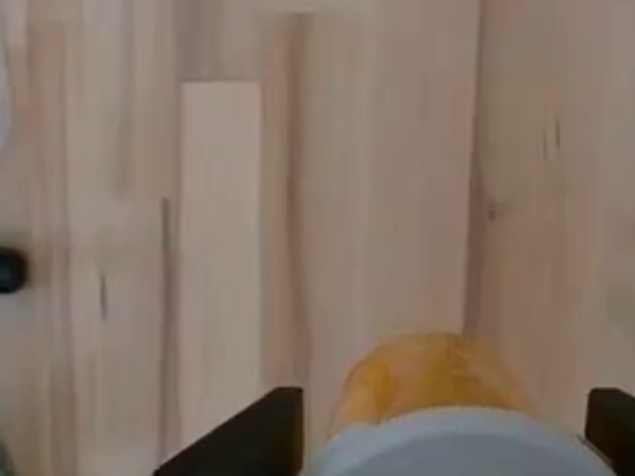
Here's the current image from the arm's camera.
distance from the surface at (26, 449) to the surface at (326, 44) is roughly 0.274 metres
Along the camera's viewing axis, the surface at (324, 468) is 0.081 metres out.
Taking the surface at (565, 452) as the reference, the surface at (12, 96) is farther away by 0.312 metres.
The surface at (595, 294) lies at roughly 0.252 metres from the camera.
